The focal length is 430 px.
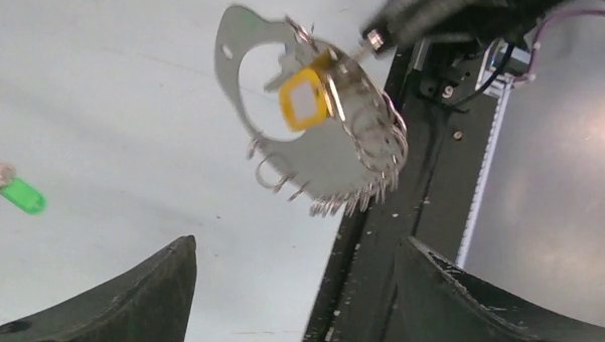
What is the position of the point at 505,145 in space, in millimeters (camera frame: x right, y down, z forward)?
(255, -32, 544)

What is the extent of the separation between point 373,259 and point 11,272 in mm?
379

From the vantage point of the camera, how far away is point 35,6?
0.489m

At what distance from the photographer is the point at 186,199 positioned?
1.545 feet

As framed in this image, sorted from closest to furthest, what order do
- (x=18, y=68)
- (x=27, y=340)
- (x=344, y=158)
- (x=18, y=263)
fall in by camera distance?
(x=27, y=340) < (x=344, y=158) < (x=18, y=263) < (x=18, y=68)

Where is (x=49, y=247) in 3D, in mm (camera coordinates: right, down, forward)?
(-260, 79, 438)

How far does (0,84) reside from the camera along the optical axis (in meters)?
0.465

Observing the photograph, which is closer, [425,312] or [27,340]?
[27,340]

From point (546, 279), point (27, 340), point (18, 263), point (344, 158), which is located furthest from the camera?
point (546, 279)

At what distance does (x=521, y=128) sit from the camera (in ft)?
1.817

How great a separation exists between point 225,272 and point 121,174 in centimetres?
15.4

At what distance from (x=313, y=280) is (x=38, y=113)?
348 millimetres

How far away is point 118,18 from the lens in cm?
50.1

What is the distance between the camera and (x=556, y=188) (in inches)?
21.41

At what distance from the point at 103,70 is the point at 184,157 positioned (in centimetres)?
13.4

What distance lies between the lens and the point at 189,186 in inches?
18.68

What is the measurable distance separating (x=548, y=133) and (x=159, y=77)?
48.6 cm

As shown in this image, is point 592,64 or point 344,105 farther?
point 592,64

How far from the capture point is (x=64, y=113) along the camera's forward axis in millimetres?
469

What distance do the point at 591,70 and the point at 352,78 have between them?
57.8 centimetres

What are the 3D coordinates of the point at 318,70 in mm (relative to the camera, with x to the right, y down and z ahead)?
(6, -38, 166)

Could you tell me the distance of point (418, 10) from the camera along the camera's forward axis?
148mm
